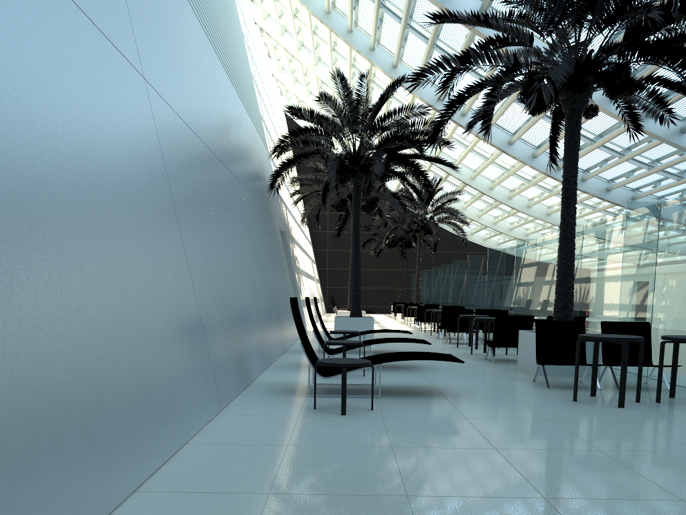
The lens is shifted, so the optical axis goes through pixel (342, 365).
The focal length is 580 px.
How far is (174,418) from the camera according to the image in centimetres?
445

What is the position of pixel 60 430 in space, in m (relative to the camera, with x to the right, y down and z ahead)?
(-1.35, 0.31, 2.79)

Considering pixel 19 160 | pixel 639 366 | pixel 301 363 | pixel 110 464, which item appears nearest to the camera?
pixel 19 160

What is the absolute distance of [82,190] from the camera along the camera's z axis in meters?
3.60

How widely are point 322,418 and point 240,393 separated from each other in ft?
5.44

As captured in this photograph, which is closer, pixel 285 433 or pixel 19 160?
pixel 19 160

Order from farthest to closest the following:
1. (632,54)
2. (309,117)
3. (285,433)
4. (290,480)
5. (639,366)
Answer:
(309,117)
(632,54)
(639,366)
(285,433)
(290,480)

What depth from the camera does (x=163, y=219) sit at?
5.26 metres

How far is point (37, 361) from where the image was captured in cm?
272

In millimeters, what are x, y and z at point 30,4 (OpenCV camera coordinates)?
(-1828, -2115, 3416)

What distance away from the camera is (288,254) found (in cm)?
1880

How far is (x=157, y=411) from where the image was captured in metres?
4.11

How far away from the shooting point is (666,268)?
8.55 metres

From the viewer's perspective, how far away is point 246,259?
9606 millimetres

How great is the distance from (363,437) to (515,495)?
1.65 meters

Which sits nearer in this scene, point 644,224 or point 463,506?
point 463,506

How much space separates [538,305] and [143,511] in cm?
1267

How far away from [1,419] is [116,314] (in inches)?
58.9

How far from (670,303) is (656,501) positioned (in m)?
6.00

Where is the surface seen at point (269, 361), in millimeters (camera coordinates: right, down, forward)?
(-1232, -76, 9806)

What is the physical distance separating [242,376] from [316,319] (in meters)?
19.0

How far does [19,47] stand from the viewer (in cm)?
317

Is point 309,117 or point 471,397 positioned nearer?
point 471,397
